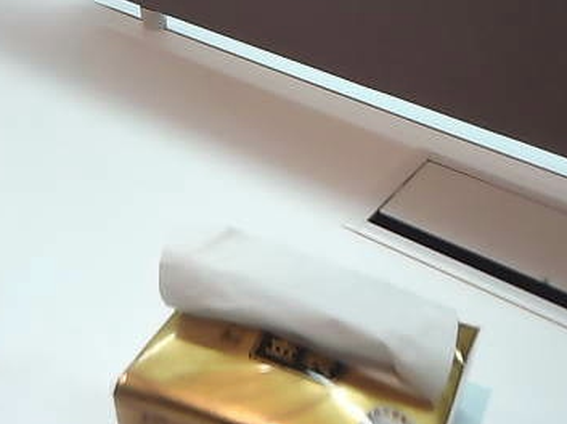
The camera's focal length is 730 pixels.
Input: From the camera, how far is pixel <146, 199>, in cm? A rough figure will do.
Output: 50
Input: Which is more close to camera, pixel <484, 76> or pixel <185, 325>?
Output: pixel <185, 325>
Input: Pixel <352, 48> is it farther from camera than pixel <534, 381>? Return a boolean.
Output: True
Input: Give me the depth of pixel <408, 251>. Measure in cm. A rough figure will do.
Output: 47
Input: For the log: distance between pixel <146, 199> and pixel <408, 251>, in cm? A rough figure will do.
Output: 18
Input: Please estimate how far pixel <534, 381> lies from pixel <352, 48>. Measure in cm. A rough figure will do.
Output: 31
